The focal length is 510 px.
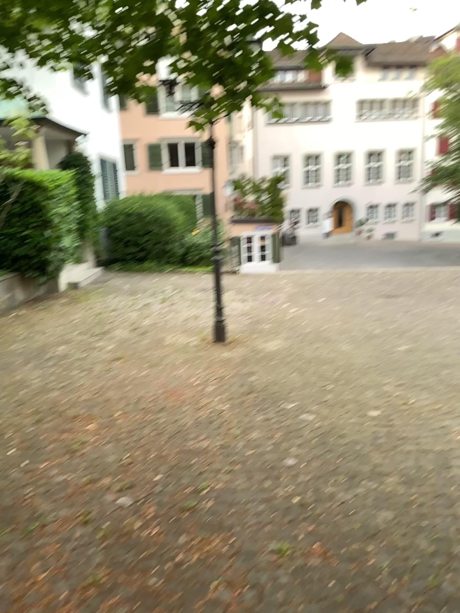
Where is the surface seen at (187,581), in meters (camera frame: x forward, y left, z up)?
(2.19, 0.19, -1.19)

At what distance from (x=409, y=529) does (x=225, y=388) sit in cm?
249

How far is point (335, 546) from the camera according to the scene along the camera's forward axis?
2.41 meters

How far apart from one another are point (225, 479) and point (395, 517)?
994 millimetres

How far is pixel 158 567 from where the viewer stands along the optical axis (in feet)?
7.52

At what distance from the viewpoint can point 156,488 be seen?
299 centimetres

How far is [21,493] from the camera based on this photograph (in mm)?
2980

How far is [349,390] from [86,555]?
2.89 metres

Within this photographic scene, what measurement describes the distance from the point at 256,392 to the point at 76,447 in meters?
1.72

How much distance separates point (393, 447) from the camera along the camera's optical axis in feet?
11.3

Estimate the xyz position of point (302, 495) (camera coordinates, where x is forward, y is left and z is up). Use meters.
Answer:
(2.87, -0.40, -1.07)

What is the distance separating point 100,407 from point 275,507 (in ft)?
6.93

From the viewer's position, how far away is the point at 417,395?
4.47 m

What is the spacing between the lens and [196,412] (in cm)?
421

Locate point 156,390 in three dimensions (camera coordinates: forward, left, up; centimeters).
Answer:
(478, 70, -80)

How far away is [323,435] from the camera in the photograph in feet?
12.1

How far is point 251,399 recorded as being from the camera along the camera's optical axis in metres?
4.47
